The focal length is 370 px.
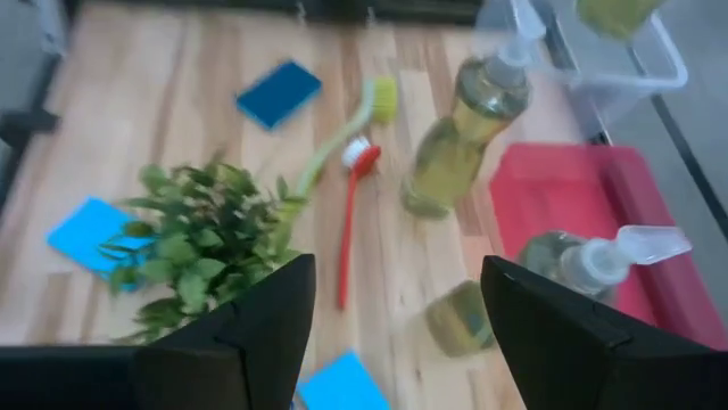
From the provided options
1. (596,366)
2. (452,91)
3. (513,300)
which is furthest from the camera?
(452,91)

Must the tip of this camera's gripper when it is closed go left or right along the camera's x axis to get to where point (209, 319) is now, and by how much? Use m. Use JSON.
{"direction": "left", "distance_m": 0.039}

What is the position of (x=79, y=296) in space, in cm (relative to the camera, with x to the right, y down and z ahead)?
(-29.6, 9.5, 37.8)

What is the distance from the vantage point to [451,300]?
0.36m

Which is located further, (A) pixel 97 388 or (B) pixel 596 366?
(B) pixel 596 366

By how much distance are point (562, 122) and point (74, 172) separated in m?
0.63

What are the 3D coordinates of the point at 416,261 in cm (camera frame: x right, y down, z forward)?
(6.5, 6.9, 45.3)

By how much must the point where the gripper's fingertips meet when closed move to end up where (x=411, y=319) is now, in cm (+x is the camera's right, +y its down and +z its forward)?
(4.4, 11.5, 32.1)

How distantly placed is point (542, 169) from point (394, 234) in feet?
0.73

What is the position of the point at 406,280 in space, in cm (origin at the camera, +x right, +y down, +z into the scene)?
(5.1, 9.2, 44.7)

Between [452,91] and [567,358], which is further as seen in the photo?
[452,91]

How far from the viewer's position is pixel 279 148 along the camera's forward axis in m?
0.48

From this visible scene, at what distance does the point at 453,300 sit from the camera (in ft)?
1.16

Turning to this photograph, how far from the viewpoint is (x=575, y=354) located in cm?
6.6

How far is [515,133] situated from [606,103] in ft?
0.36

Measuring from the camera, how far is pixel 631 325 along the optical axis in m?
0.07

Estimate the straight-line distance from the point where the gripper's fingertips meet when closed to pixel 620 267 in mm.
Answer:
155

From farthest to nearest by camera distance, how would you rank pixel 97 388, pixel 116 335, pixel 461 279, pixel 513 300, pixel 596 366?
pixel 461 279, pixel 116 335, pixel 513 300, pixel 596 366, pixel 97 388

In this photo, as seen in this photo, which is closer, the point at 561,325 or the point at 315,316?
the point at 561,325

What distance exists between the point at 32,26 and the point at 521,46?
64.9cm

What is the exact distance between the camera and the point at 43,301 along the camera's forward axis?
1.225 ft

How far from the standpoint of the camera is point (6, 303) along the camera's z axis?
0.37 meters

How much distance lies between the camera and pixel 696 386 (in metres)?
0.04

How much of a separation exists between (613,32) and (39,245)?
640 mm

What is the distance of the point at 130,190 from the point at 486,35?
21.09 inches

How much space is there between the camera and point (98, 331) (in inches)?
14.24

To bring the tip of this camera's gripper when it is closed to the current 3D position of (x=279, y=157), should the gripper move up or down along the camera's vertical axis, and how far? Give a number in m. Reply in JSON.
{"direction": "up", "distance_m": 0.079}
